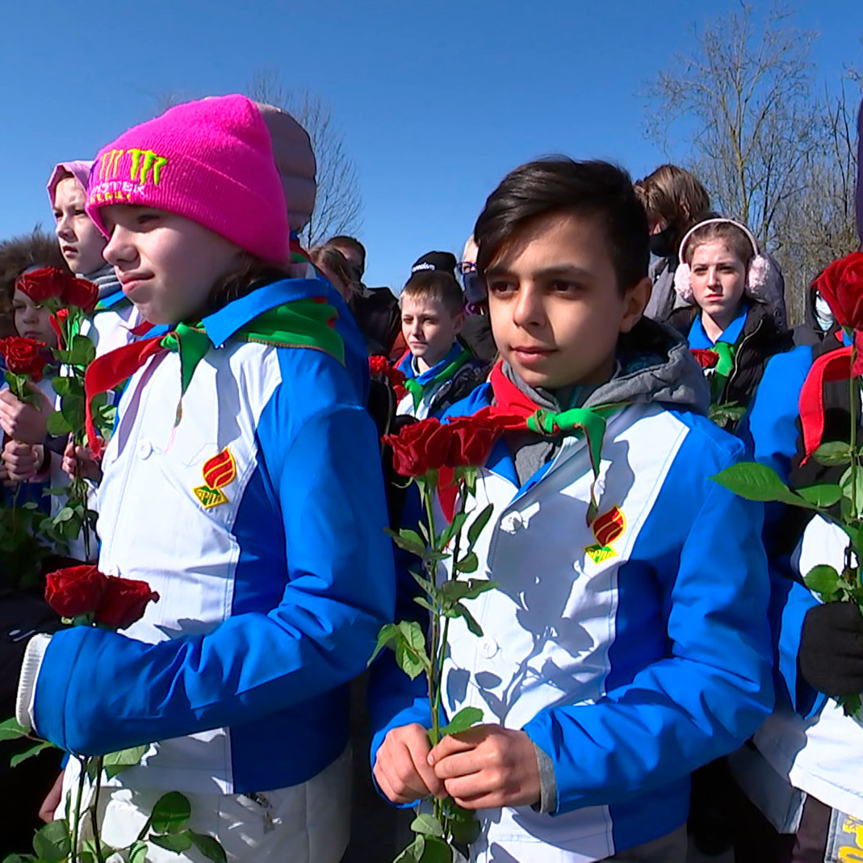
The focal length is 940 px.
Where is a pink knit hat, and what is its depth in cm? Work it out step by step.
Position in the image: (201, 173)
Edges: (104, 148), (284, 197)
Size in pixels = √((284 − 104)² + (197 − 148)²) = 187 px
Real size ≈ 21.9 cm
Distance from the camera = focal length × real size ÷ size in pixels = 940 × 21.9 ÷ 187 = 110.1 cm
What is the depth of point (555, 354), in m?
1.00
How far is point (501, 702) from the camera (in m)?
0.96
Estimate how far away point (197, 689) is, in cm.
88.4
